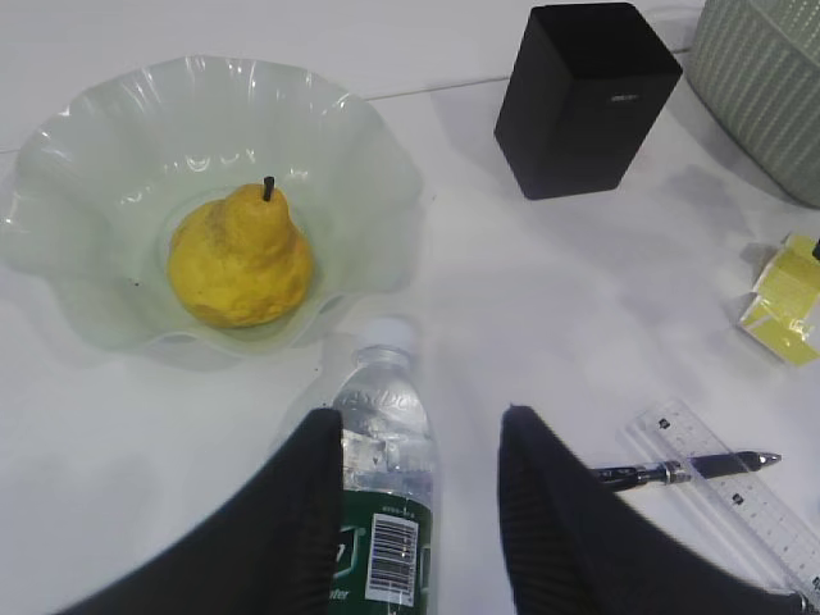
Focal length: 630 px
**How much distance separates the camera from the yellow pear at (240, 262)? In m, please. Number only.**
0.308

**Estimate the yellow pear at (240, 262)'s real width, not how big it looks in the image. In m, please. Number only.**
0.070

